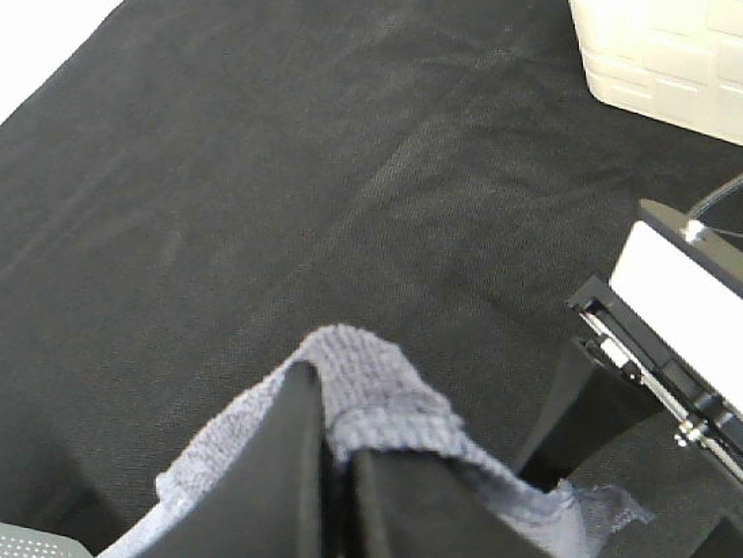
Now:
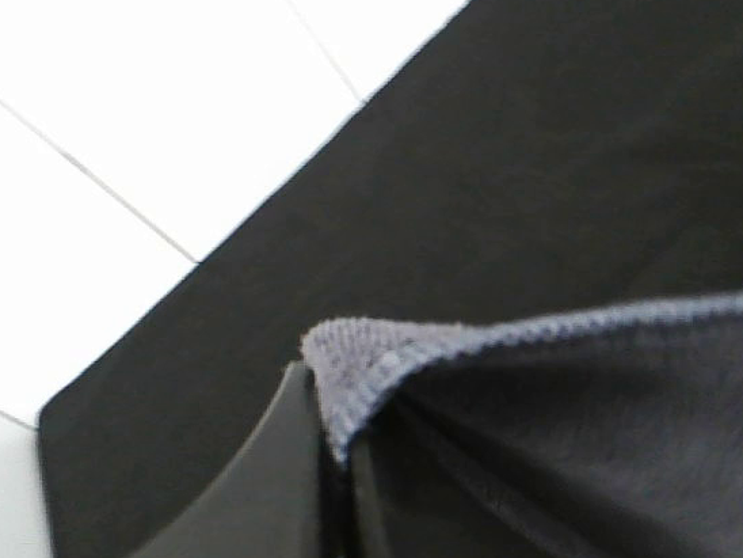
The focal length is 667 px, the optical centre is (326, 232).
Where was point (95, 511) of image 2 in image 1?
out of view
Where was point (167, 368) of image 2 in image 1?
out of view
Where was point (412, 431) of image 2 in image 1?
on the gripper
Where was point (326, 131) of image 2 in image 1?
[85, 27]
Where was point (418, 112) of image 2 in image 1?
[183, 7]
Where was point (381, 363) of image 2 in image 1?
moved
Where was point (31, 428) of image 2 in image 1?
out of view
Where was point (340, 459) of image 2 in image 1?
on the gripper
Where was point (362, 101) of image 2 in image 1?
out of view
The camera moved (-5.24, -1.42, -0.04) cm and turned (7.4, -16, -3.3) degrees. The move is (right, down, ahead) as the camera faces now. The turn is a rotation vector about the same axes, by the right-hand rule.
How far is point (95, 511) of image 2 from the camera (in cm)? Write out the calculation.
Match in image 1: out of view, so can't triangulate
Estimated depth ≈ 91.4 cm
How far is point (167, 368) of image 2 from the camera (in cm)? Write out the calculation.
Match in image 1: out of view, so can't triangulate
Estimated depth ≈ 101.6 cm
